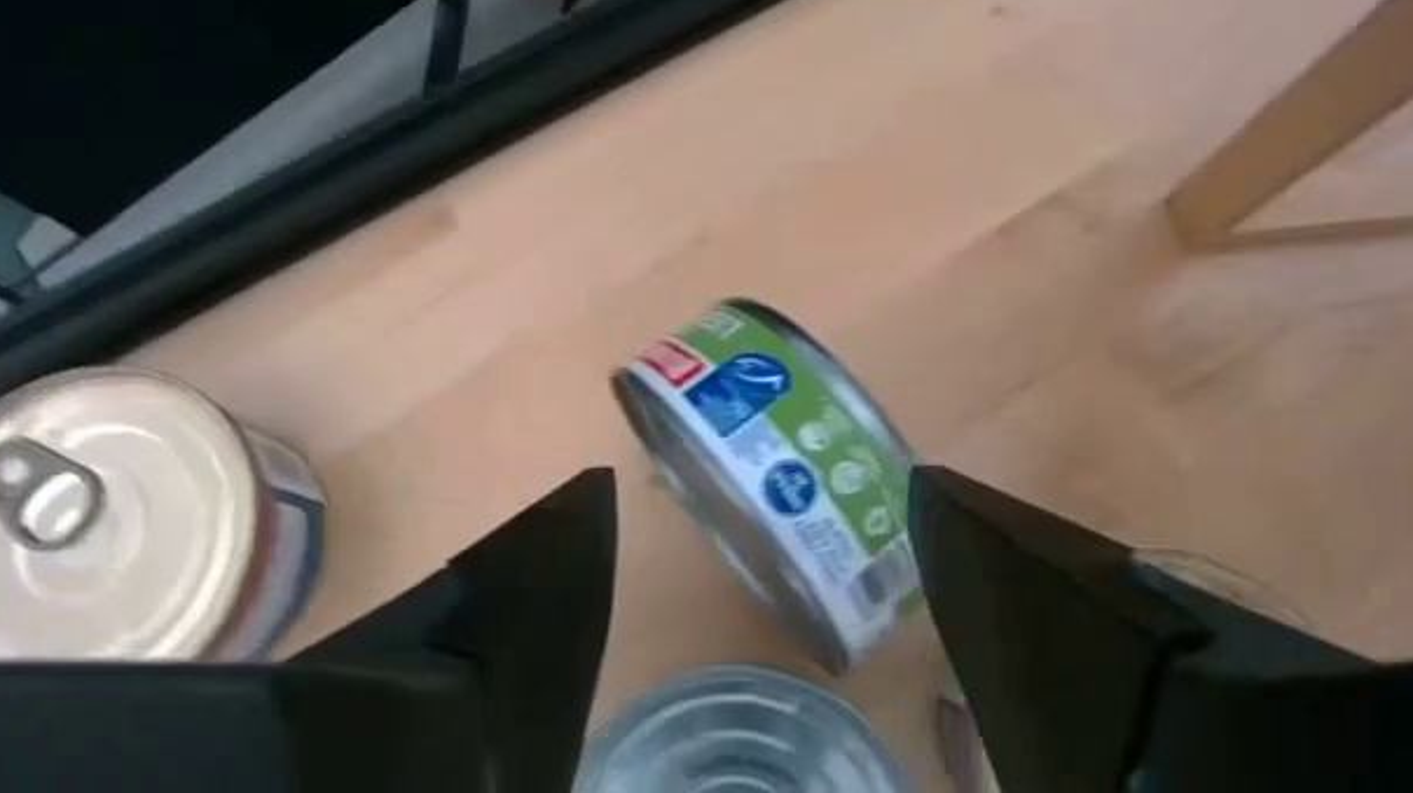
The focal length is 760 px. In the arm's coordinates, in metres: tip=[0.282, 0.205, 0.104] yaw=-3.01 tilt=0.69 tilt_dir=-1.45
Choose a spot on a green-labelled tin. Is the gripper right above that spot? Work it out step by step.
Green-labelled tin: pixel (770, 471)
Where the gripper would land: (722, 581)
Error right in the picture ≈ 0.006 m
Error up in the picture ≈ 0.012 m
Picture right, in the arm's axes = (cos(yaw), sin(yaw)) = (cos(-3.01), sin(-3.01)) = (-0.991, -0.131)
Picture up, in the arm's axes = (-sin(yaw), cos(yaw)) = (0.131, -0.991)
Move = error right * picture right + error up * picture up = 0.006 * (-0.991, -0.131) + 0.012 * (0.131, -0.991) = (-0.004, -0.013) m
Goal = tip + move = (0.282, 0.205) + (-0.004, -0.013) = (0.278, 0.192) m
Length of the move = sqrt((-0.004)^2 + (-0.013)^2) = 0.014 m
Lined up (within 0.02 m)? 0.014 < 0.02, so yes
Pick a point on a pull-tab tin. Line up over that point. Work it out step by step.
Pull-tab tin: pixel (90, 508)
Where the gripper would land: (722, 581)
Error right in the picture ≈ -0.156 m
Error up in the picture ≈ 0.013 m
Picture right, in the arm's axes = (cos(yaw), sin(yaw)) = (cos(-3.01), sin(-3.01)) = (-0.991, -0.131)
Picture up, in the arm's axes = (-sin(yaw), cos(yaw)) = (0.131, -0.991)
Move = error right * picture right + error up * picture up = -0.156 * (-0.991, -0.131) + 0.013 * (0.131, -0.991) = (0.156, 0.008) m
Goal = tip + move = (0.282, 0.205) + (0.156, 0.008) = (0.438, 0.213) m
Length of the move = sqrt(0.156^2 + 0.008^2) = 0.156 m
Lined up before the move (within 0.02 m)? 0.156 >= 0.02, so no
